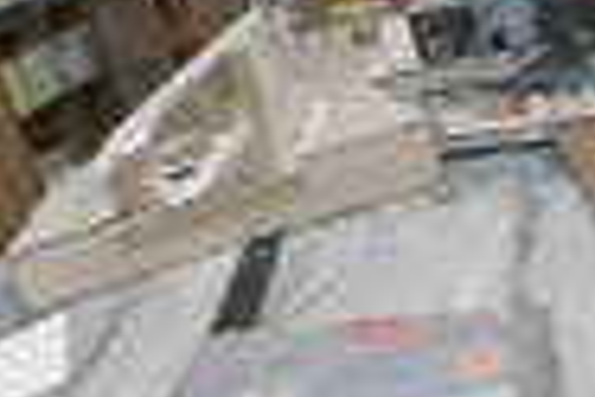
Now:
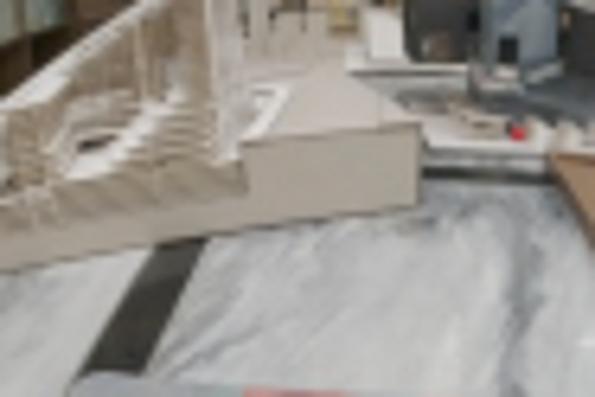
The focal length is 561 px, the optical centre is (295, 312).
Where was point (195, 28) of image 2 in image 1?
[246, 74]
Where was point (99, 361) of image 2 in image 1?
[221, 326]
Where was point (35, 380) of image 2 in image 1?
[174, 347]
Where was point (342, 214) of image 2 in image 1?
[383, 199]
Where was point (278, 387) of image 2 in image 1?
[353, 320]
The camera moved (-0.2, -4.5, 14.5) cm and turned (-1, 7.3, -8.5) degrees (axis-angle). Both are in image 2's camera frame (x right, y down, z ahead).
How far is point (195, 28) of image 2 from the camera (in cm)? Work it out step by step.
In image 1: (246, 74)
Lens distortion: too large to triangulate
Depth ≈ 42.0 cm
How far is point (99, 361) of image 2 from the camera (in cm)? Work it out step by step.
In image 1: (221, 326)
Lens distortion: too large to triangulate
Depth ≈ 37.2 cm
